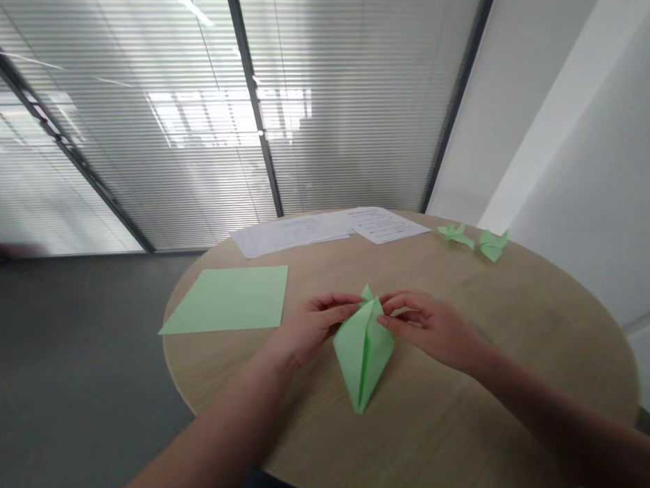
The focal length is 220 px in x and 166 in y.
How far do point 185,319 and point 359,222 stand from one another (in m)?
0.58

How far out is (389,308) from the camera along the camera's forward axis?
271 millimetres

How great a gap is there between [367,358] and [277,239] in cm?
47.3

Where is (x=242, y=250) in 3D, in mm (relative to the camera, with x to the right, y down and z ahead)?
(-226, 22, 608)

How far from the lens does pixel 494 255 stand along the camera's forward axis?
518 millimetres

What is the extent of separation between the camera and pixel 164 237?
80.30 inches

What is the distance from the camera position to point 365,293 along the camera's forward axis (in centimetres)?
31.5

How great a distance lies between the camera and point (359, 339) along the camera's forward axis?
271mm

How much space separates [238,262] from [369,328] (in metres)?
0.40

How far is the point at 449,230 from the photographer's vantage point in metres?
0.60

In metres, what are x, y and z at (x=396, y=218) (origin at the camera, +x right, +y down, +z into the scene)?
(0.251, -0.118, 0.777)

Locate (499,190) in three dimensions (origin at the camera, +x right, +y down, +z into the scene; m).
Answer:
(0.828, -0.337, 1.038)

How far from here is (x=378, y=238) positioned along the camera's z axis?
25.22 inches

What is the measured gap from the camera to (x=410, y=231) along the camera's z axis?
688mm

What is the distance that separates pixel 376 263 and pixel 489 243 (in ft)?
1.00

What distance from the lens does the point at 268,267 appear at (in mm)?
530
